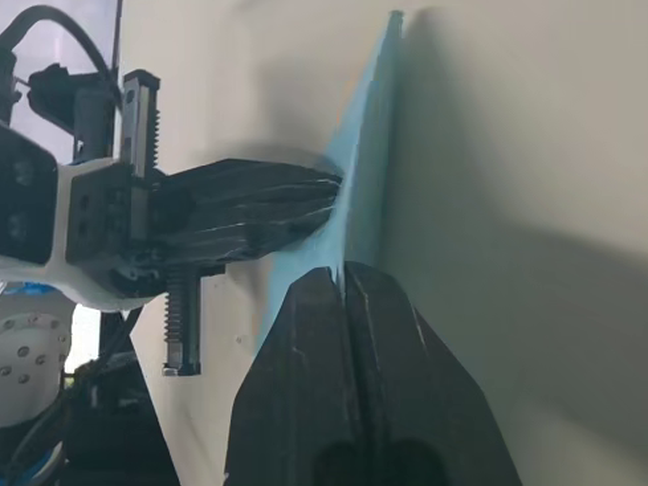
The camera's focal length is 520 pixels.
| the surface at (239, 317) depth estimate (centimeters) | 26 |
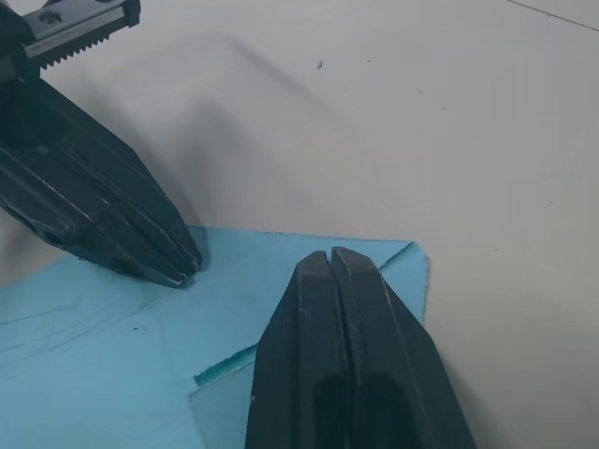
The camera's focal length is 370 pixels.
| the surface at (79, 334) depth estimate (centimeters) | 10 |
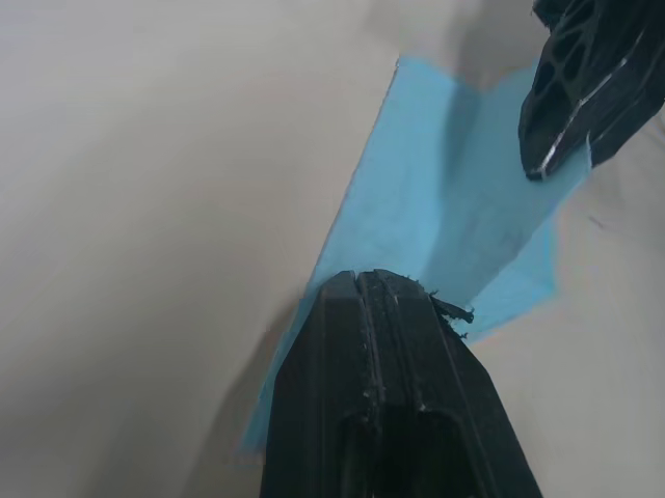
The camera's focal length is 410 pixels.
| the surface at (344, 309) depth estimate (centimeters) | 7 |
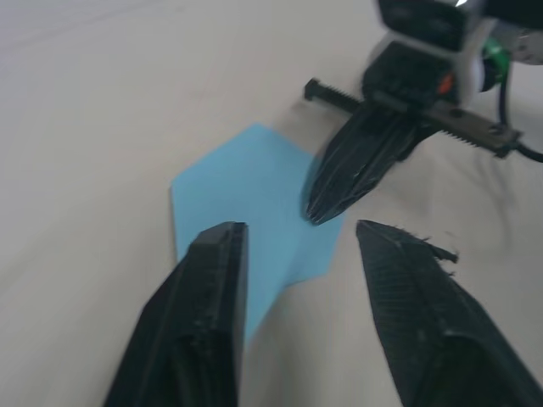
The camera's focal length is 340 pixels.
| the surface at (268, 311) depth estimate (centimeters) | 14 |
